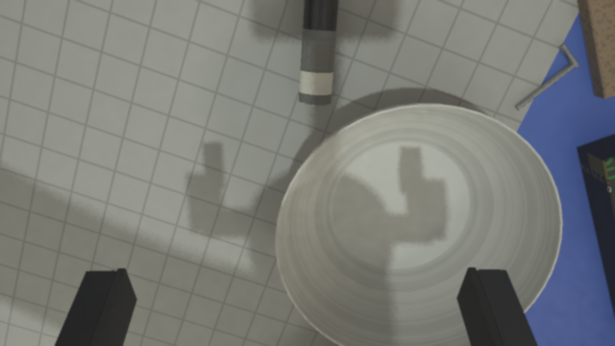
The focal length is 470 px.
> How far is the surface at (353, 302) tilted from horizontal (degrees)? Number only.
53
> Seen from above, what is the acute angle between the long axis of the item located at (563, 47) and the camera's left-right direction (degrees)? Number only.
41
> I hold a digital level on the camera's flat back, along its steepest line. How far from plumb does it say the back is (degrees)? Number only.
71
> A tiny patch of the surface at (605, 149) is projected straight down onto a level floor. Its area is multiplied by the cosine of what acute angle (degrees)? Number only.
90
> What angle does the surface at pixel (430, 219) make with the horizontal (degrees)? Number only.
0
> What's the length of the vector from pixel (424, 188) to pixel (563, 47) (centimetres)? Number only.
11
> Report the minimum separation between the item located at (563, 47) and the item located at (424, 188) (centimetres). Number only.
4
